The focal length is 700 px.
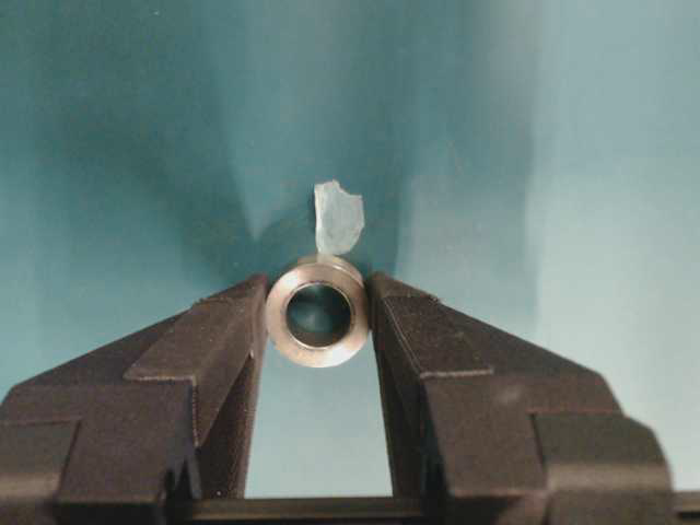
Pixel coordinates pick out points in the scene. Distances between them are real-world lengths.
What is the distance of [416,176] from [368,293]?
0.100 feet

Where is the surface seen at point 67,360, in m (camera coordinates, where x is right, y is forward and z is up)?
(-0.067, 0.172, -0.025)

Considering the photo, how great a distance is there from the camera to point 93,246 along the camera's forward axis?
0.545ft

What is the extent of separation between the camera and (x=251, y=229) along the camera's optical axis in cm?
16.6

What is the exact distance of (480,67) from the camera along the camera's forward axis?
0.522ft

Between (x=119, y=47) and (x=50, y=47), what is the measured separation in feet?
0.051

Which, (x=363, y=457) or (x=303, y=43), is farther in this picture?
(x=363, y=457)

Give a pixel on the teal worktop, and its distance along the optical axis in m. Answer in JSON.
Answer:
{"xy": [569, 164], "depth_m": 0.164}

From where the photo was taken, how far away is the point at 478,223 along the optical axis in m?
0.167

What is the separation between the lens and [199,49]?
15.7 centimetres

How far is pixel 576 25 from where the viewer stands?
0.157 m

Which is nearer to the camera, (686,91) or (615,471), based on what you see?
(615,471)

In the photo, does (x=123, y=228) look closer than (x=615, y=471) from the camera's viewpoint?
No

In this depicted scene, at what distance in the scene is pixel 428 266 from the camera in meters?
0.169

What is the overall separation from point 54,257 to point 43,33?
0.052 meters

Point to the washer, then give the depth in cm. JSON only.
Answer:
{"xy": [318, 312], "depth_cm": 17.8}

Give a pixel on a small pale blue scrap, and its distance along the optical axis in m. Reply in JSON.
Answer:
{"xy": [337, 217], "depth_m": 0.166}

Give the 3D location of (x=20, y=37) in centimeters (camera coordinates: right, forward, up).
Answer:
(-7.1, 15.6, 5.0)

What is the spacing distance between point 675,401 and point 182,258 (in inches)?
5.12

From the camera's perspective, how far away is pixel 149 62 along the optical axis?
0.157 m
